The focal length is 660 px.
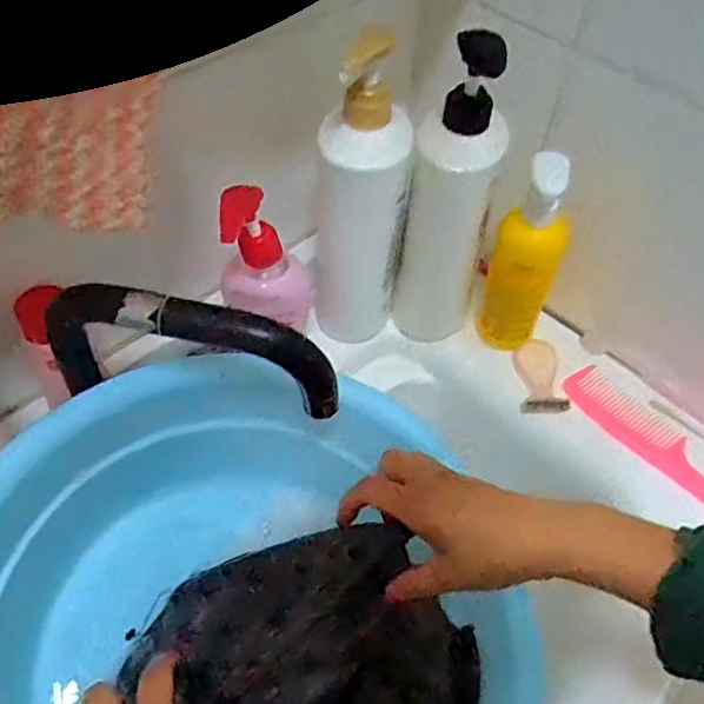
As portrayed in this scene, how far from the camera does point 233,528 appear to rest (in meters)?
0.561

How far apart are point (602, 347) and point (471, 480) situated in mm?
320

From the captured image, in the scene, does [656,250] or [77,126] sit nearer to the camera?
[77,126]

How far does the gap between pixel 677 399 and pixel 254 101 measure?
466 millimetres

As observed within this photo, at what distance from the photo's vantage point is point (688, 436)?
23.09 inches

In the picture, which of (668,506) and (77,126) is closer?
(77,126)

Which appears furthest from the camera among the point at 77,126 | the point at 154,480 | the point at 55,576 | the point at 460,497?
the point at 154,480

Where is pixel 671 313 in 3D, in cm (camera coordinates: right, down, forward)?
(30.2, -3.6, 62.8)

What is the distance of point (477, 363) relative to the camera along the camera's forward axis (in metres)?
0.634

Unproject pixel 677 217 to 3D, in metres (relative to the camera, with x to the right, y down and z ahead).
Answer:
(0.288, -0.119, 0.589)

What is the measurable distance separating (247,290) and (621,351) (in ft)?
1.248

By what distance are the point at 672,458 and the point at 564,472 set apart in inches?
3.51

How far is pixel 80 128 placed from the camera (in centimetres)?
32.0

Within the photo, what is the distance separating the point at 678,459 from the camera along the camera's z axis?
56.0cm

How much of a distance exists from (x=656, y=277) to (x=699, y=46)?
0.201 metres

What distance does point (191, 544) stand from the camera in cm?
55.0

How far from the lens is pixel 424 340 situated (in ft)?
2.139

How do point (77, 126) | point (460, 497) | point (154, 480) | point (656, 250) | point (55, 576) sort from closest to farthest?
point (77, 126), point (460, 497), point (55, 576), point (154, 480), point (656, 250)

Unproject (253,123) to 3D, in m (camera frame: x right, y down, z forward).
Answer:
(-0.088, -0.206, 0.597)

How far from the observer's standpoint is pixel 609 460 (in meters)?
0.581

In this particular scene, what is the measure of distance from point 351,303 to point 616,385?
0.264 m

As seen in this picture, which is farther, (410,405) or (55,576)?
(410,405)

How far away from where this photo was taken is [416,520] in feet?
1.322
